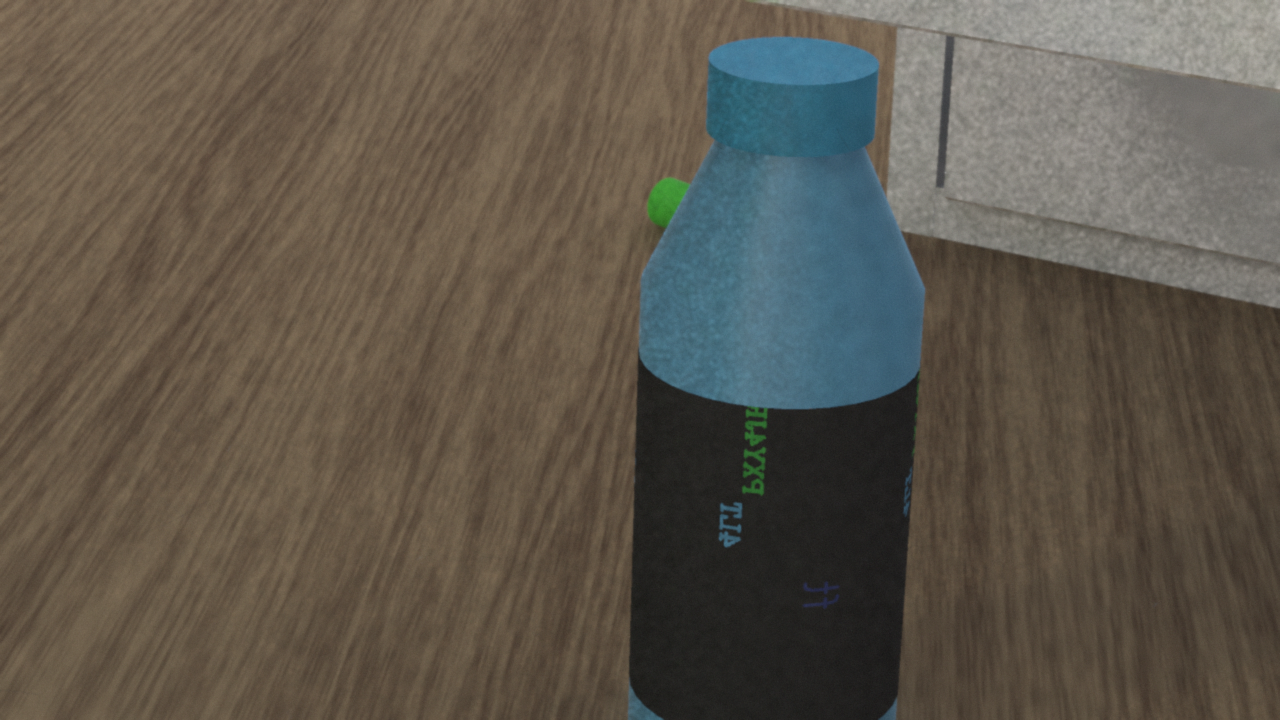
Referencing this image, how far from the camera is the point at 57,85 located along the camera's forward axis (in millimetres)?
958

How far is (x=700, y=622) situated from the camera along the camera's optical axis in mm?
530

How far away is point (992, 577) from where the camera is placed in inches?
25.08

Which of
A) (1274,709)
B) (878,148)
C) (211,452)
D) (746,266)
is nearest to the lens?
(746,266)

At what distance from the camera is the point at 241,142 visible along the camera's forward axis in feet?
2.975

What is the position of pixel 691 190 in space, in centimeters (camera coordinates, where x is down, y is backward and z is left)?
(-3.0, -52.1, -0.9)

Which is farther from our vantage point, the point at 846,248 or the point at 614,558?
the point at 614,558

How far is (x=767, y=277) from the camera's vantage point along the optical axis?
19.93 inches

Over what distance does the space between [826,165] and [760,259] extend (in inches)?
0.79

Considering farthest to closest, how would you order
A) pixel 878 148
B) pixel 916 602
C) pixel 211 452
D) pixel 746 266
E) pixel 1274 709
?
1. pixel 878 148
2. pixel 211 452
3. pixel 916 602
4. pixel 1274 709
5. pixel 746 266

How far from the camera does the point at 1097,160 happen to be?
797 millimetres

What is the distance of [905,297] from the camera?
517mm

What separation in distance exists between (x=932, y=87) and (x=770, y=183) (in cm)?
32.9

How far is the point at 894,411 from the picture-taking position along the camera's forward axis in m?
0.521

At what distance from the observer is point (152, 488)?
668 millimetres

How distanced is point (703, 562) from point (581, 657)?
0.079 metres

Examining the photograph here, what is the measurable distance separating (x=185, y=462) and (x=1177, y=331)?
269 millimetres

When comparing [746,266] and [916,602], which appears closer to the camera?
[746,266]

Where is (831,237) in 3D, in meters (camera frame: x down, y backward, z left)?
(-0.021, -0.508, -0.033)

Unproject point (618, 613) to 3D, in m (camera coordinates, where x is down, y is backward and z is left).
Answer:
(0.054, -0.616, 0.005)

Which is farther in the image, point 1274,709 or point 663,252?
point 1274,709

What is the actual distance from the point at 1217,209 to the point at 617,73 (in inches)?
10.53

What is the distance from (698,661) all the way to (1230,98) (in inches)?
12.03
